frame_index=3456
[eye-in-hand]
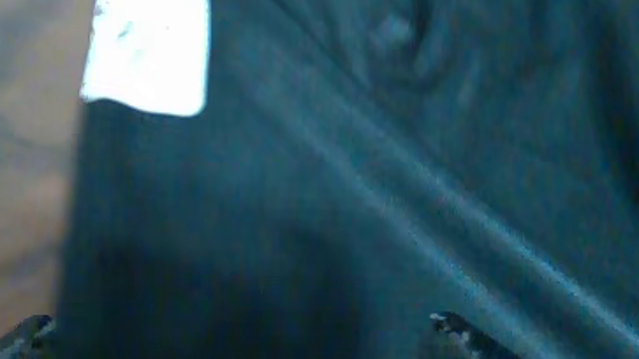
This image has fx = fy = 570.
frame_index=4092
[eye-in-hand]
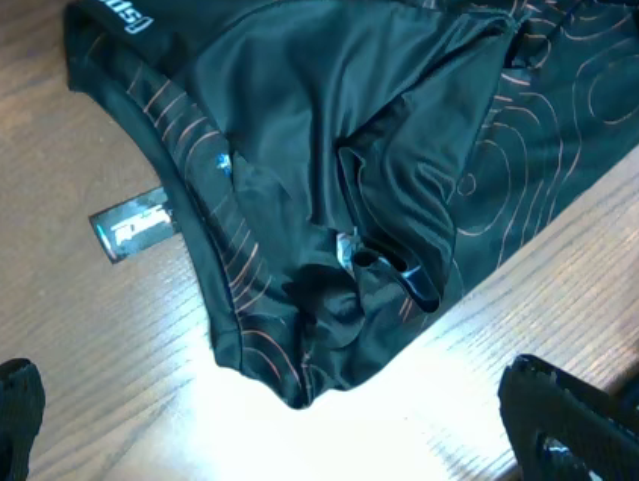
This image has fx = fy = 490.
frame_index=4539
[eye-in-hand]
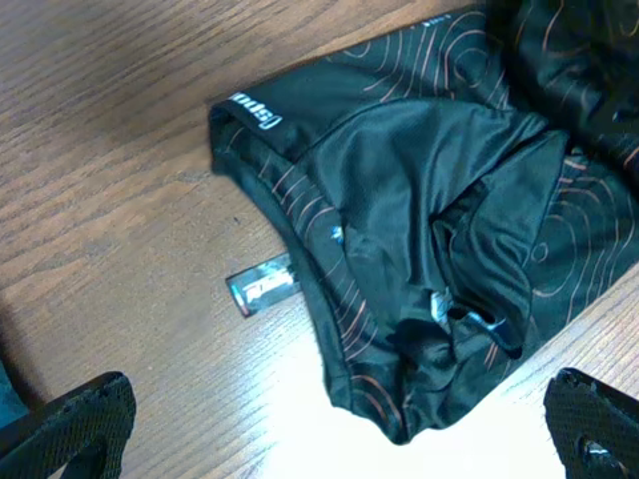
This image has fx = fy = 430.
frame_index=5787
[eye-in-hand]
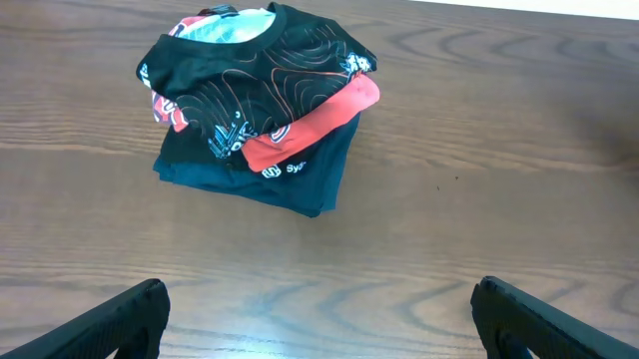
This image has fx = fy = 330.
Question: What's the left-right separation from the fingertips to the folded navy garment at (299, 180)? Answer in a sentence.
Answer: The horizontal offset in the image from the tool tip to the folded navy garment at (299, 180) is 0.030 metres left.

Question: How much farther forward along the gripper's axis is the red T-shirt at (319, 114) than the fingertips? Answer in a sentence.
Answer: Projected onto the approach axis, the distance from the fingertips to the red T-shirt at (319, 114) comes to 0.344 metres.

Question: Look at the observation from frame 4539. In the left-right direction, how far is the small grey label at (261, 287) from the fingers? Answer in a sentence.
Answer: With respect to the gripper tips, the lateral displacement of the small grey label at (261, 287) is 0.056 metres left.

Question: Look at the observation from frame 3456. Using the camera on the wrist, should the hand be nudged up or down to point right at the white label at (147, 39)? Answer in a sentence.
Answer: From the wrist cam's viewpoint, getting the tool on the white label at (147, 39) means going up.

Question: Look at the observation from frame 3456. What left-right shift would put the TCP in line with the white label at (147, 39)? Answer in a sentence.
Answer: Seen from the wrist camera, the white label at (147, 39) is offset from the fingertips by 0.022 metres left.

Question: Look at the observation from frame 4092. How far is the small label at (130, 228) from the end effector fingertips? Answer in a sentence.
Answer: The Euclidean distance from the gripper fingertips to the small label at (130, 228) is 0.213 metres.

